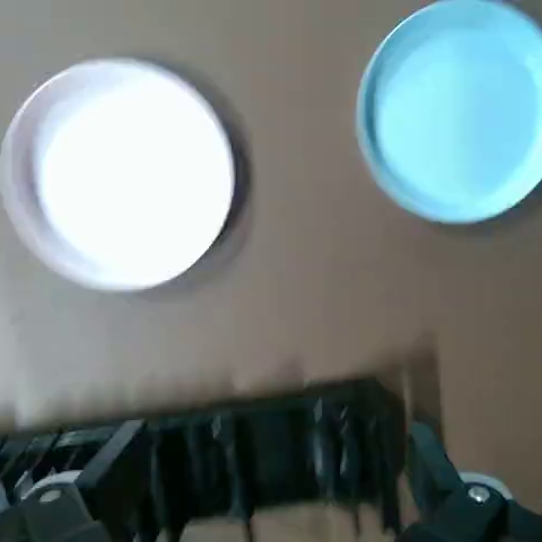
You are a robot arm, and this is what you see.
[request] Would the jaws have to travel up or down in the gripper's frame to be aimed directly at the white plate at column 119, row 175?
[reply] up
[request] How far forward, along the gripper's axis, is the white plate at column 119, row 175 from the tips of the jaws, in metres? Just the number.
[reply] 0.236
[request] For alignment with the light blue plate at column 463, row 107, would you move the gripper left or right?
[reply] right
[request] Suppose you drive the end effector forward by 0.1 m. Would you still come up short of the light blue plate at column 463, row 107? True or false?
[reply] True.
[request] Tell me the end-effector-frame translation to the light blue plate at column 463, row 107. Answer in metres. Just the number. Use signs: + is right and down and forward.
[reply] [0.148, -0.174, 0.254]
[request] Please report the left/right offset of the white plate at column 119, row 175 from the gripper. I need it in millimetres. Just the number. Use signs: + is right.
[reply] -154
